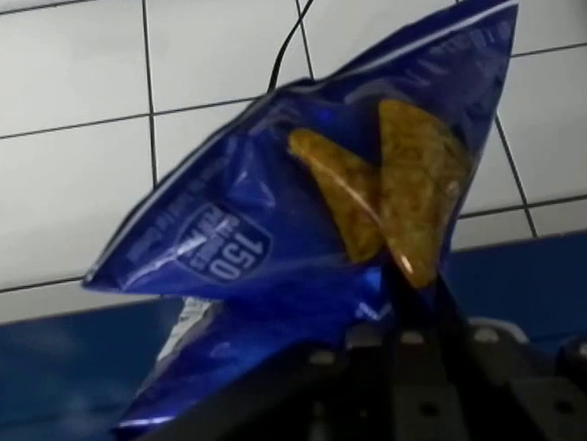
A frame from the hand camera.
Let me know the depth of the spot at x=316, y=152. (in centimeters) Roughly is fine. Format: JSON
Answer:
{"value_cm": 15}
distance camera the packet @ x=253, y=193
(in centimeters) Roughly is fine. Format: JSON
Answer:
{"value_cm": 15}
Between the spot at x=131, y=97 and the spot at x=185, y=280, which is further from where the shot was taken? Format: JSON
Answer:
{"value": "spot at x=131, y=97"}
